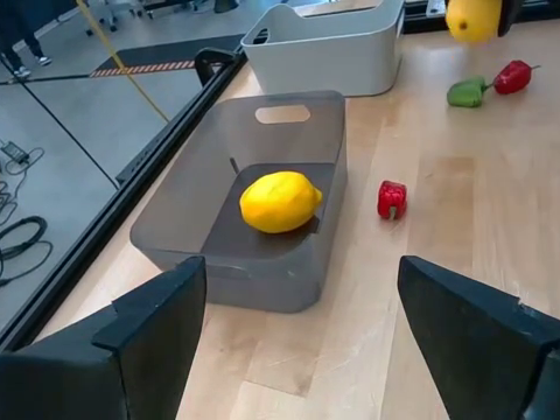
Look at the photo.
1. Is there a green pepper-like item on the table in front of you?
Yes, there is.
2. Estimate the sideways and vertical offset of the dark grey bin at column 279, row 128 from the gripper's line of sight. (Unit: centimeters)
Left 0.2 cm and up 0.5 cm.
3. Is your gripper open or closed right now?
My gripper is open.
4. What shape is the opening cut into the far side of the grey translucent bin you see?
It is an elongated oval with rounded ends.
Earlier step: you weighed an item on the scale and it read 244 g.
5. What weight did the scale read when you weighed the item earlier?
The scale read 244 g.
